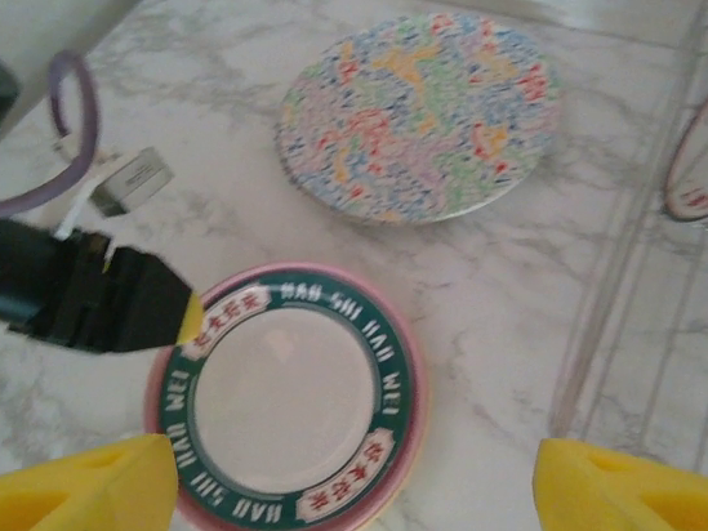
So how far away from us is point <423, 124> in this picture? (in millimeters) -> 462 millimeters
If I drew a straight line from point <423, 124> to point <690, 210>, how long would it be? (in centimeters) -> 22.5 centimeters
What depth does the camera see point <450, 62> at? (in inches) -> 19.4 inches
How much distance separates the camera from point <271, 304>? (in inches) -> 15.4 inches
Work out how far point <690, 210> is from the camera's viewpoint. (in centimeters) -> 32.9 centimeters
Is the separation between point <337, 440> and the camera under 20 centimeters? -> Nope
